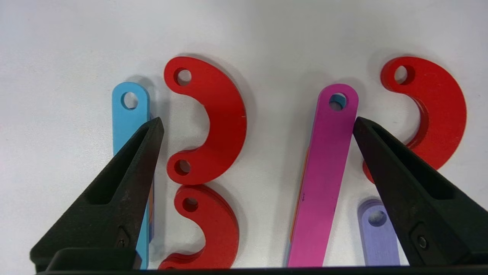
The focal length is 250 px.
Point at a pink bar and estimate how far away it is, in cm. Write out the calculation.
Pixel: (324, 172)
Endpoints: (303, 172), (341, 180)
Size in pixels = √((341 − 303)² + (180 − 172)²) = 39 px
Actual size ≈ 2.1 cm
Depth = focal length × actual size / size in pixels = 250 × 2.1 / 39 = 13.5 cm
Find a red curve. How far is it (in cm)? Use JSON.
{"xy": [214, 122], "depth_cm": 13.4}
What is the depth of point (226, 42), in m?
0.133
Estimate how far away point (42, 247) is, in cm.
6.1
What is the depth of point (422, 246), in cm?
7.8
